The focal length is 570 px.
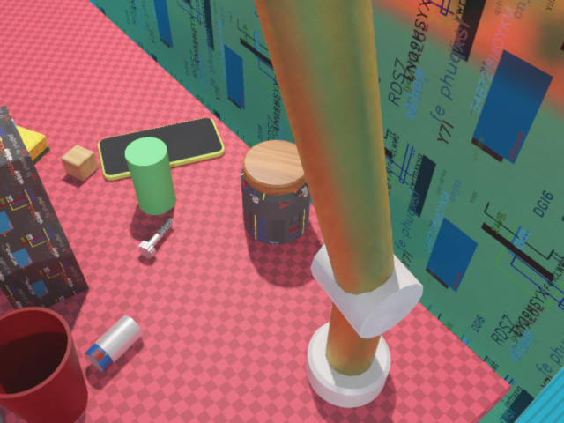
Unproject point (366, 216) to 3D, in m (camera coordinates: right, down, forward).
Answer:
(0.046, 0.003, 0.313)

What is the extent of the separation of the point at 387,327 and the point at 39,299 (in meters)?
0.350

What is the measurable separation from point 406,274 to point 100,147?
47.4 centimetres

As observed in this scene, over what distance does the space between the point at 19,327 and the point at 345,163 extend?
34.4 centimetres

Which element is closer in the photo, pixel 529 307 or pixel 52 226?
pixel 52 226

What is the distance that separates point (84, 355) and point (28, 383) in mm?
55

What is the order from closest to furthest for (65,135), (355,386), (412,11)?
(355,386) < (412,11) < (65,135)

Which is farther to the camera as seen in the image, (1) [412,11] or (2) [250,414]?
(1) [412,11]

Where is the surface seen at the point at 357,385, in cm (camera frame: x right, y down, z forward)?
(6.6, 15.2, 49.5)

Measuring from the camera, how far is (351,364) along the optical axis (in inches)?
19.00

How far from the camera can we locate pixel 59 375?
0.434 m

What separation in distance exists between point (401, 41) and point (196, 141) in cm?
29.6

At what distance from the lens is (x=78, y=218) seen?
0.659 m

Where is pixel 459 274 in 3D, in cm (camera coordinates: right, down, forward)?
(27.3, 9.7, 87.3)

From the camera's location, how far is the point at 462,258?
0.850 m

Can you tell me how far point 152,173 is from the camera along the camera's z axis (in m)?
0.615

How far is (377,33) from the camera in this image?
767 millimetres

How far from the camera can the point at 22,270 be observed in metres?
0.528

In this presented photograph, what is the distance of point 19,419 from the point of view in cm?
50.7

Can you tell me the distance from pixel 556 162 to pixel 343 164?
18.15 inches

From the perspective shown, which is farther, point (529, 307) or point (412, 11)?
point (529, 307)

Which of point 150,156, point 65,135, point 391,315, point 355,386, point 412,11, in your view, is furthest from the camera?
point 65,135

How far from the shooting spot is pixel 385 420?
1.675ft
